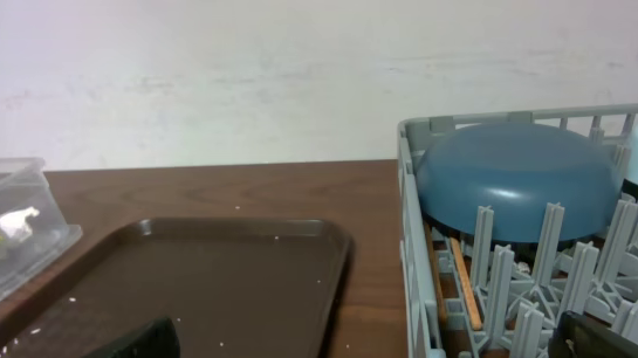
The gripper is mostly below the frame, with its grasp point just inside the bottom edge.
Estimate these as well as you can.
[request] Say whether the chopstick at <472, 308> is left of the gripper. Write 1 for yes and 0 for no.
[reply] 0
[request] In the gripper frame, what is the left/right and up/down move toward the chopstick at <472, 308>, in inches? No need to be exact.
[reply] Shift 3 inches to the right and 5 inches down.
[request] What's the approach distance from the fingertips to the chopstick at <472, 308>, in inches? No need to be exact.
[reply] The chopstick at <472, 308>: 7 inches.
